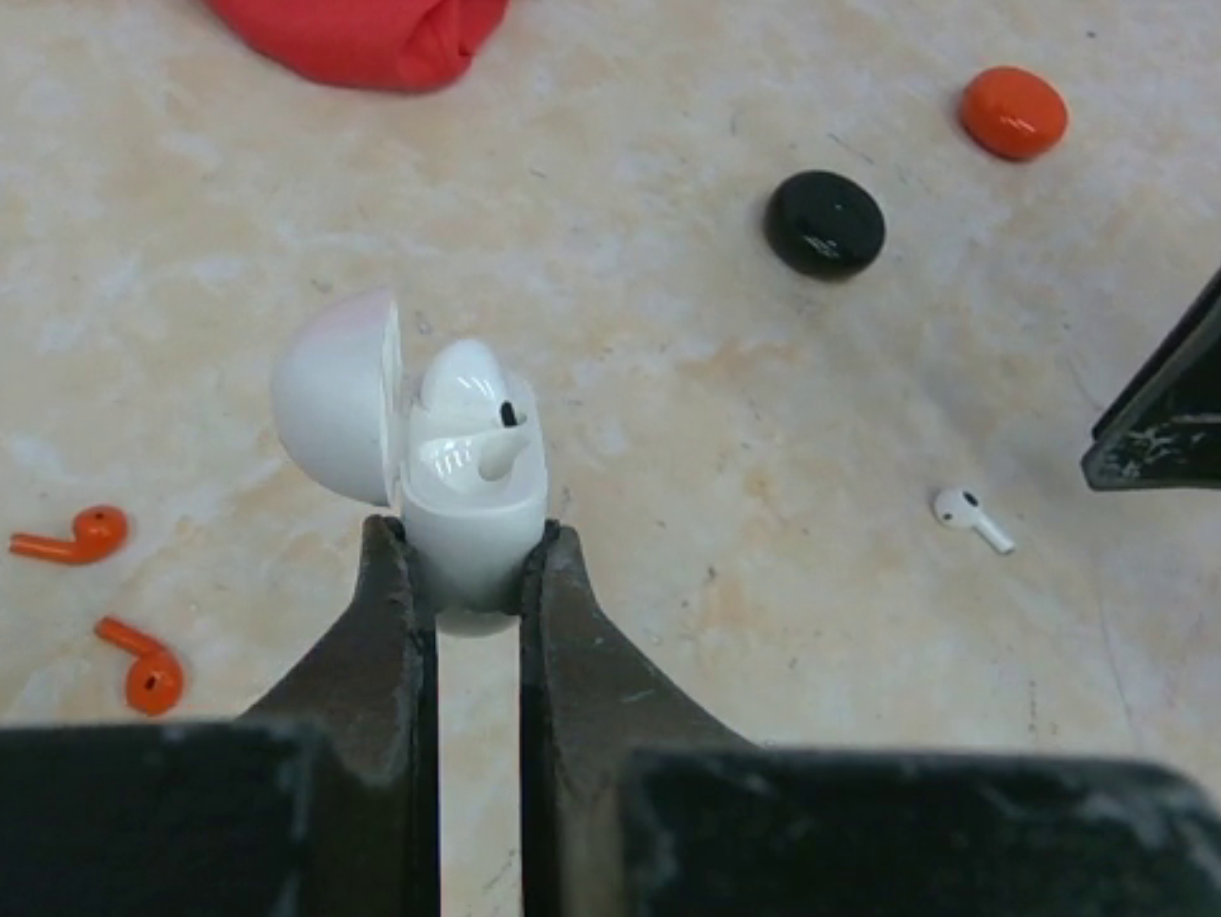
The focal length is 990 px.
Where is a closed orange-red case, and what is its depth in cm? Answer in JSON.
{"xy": [1017, 115], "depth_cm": 45.2}
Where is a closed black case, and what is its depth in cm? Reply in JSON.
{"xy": [827, 221], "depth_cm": 39.0}
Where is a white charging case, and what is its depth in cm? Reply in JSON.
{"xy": [477, 505], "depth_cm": 12.9}
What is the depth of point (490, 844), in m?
0.11
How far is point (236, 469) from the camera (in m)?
0.31
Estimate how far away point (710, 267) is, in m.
0.39
